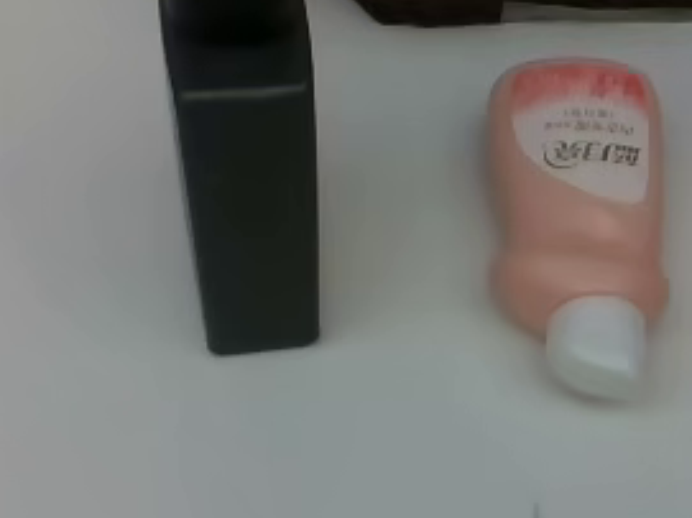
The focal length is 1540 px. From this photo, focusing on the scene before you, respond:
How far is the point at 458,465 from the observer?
1.399ft

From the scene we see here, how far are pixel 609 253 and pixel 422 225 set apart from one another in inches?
2.69

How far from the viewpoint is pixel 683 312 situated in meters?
0.461

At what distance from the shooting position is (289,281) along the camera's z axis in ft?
1.399

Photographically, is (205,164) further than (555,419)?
No

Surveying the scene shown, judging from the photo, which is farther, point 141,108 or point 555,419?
point 141,108

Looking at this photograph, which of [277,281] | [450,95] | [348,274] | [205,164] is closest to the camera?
[205,164]

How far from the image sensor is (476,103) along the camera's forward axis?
20.33 inches

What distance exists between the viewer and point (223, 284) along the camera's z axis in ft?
1.385

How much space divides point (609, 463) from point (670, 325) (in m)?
0.054

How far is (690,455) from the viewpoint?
42.9 cm

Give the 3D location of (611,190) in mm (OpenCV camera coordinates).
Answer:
(77, -20, 450)

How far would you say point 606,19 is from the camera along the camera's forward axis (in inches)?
21.30

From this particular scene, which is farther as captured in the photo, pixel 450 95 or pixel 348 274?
pixel 450 95

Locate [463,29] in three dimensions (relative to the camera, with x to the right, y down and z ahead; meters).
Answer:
(0.041, -0.079, 0.538)

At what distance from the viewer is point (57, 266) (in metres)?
0.471

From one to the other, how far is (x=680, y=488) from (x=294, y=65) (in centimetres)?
15.8

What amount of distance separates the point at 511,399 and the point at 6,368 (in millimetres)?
143

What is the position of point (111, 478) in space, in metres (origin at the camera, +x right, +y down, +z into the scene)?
(-0.064, 0.060, 0.425)

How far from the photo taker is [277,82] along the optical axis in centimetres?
37.7

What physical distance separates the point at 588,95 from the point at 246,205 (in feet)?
0.427

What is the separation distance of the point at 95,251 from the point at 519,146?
0.430 ft

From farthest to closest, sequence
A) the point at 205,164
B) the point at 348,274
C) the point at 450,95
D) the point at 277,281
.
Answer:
the point at 450,95 → the point at 348,274 → the point at 277,281 → the point at 205,164
